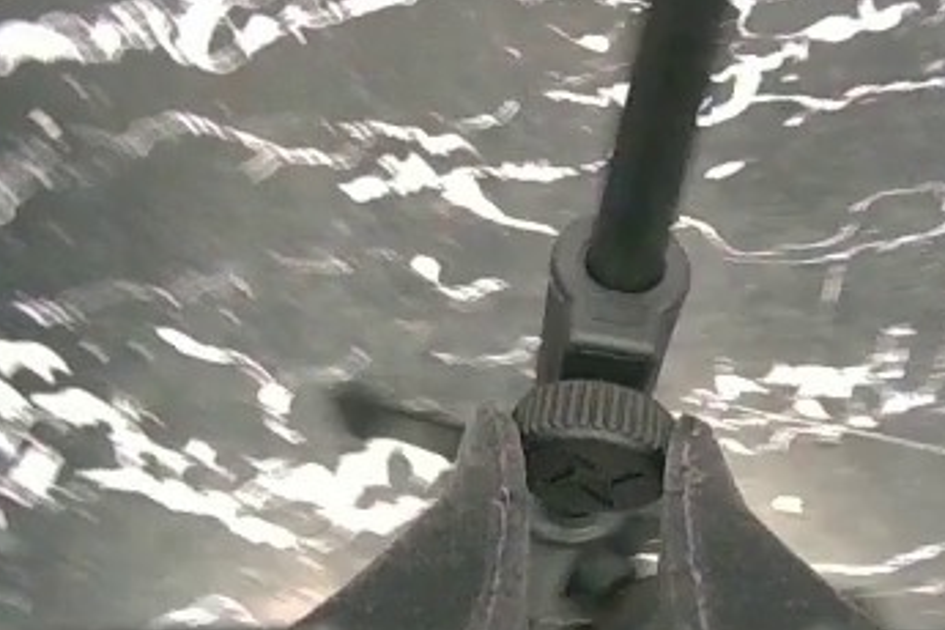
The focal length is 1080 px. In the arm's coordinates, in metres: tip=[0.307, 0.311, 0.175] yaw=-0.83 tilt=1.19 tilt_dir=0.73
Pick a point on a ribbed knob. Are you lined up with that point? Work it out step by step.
Ribbed knob: at (593, 450)
Where the gripper would land, going straight down: (604, 443)
Offset right in the picture: about -0.001 m
Offset up in the picture: about -0.004 m
Picture right, in the arm's axes = (cos(yaw), sin(yaw)) = (cos(-0.83), sin(-0.83)) = (0.675, -0.738)
Picture up, in the arm's axes = (-sin(yaw), cos(yaw)) = (0.738, 0.675)
Move = offset right * picture right + offset up * picture up = -0.001 * (0.675, -0.738) + (-0.004) * (0.738, 0.675) = (-0.004, -0.002) m
Goal = tip + move = (0.307, 0.311) + (-0.004, -0.002) = (0.303, 0.309) m
Length of the move = sqrt((-0.004)^2 + (-0.002)^2) = 0.004 m
Lined up (within 0.02 m)? 0.004 < 0.02, so yes
